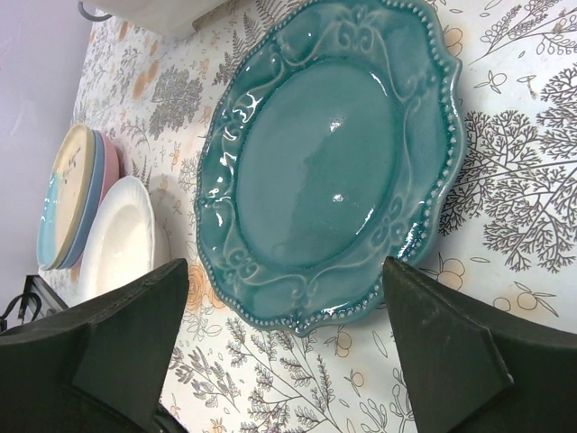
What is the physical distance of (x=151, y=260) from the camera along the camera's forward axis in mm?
287

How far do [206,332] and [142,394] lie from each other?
0.184m

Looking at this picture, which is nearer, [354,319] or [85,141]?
[354,319]

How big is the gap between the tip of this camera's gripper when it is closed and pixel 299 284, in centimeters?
5.3

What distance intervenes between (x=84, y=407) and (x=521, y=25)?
20.8cm

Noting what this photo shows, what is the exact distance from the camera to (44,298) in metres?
0.645

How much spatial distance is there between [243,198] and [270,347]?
0.343 feet

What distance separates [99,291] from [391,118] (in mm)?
363

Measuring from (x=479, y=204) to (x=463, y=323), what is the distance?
9.1 cm

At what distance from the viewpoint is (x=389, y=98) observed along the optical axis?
185mm

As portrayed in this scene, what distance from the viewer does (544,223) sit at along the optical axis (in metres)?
0.136

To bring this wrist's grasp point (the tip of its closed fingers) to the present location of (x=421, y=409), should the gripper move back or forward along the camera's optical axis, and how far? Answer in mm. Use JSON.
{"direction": "back", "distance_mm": 43}

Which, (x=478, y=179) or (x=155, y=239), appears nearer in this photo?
(x=478, y=179)

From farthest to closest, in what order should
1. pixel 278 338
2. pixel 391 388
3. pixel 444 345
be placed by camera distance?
1. pixel 278 338
2. pixel 391 388
3. pixel 444 345

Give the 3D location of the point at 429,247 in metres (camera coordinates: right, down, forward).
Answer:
(0.058, 0.011, 0.144)

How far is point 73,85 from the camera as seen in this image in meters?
0.781

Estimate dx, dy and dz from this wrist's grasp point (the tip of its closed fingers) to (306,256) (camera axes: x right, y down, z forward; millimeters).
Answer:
(12, 2, 61)

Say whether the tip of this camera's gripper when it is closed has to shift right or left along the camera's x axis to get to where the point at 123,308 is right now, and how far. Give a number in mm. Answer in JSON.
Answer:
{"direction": "left", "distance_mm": 41}

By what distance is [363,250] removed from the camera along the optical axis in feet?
0.572

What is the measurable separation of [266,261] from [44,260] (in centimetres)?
42.4

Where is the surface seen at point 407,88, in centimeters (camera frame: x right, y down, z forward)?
(5.7, -6.3, 16.9)

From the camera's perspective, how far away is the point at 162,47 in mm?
451

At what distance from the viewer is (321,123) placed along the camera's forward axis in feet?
0.716

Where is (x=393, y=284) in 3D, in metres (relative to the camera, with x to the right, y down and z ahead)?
(0.040, 0.024, 0.135)

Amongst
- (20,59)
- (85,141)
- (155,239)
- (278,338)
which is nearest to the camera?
(278,338)

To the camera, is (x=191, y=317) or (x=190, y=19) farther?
(x=190, y=19)

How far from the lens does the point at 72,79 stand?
0.778m
